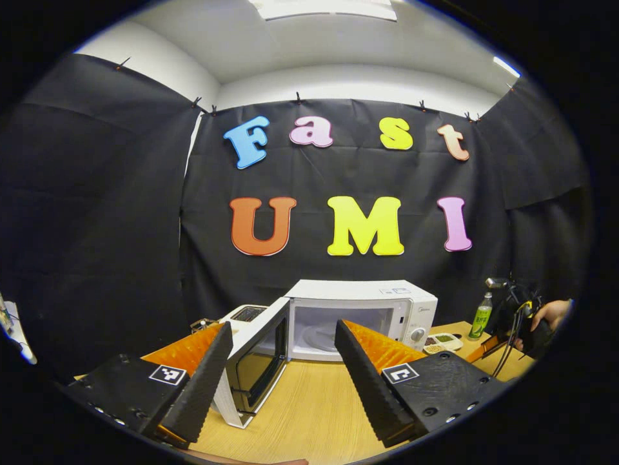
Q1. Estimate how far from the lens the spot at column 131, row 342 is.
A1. 51.2 cm.

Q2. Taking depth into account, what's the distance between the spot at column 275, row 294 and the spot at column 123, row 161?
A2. About 96.1 cm, straight-line.

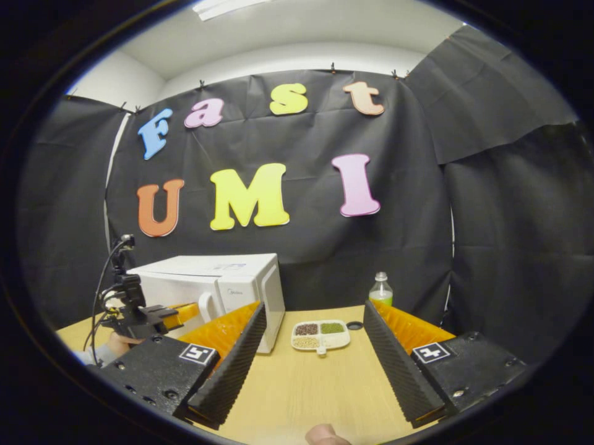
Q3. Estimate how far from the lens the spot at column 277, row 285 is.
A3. 62.9 cm.

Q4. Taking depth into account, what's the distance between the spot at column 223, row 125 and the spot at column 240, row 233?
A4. About 63.4 cm, straight-line.

